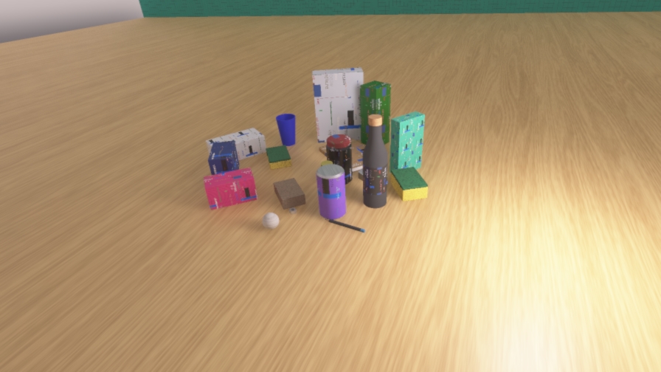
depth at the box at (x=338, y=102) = 1.22 m
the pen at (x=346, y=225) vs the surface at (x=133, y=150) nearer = The pen at (x=346, y=225)
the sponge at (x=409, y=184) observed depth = 0.94 m
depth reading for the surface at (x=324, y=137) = 1.28 m
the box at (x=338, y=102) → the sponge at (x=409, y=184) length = 0.42 m
